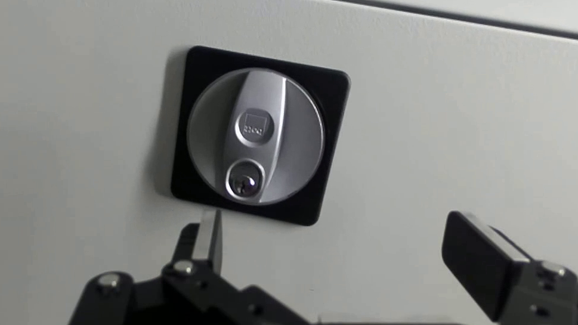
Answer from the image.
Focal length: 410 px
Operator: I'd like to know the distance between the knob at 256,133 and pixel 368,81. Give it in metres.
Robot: 0.068 m
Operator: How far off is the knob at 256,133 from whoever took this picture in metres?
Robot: 0.225 m
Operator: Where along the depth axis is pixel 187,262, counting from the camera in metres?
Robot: 0.111 m
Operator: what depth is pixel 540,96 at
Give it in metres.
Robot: 0.234 m
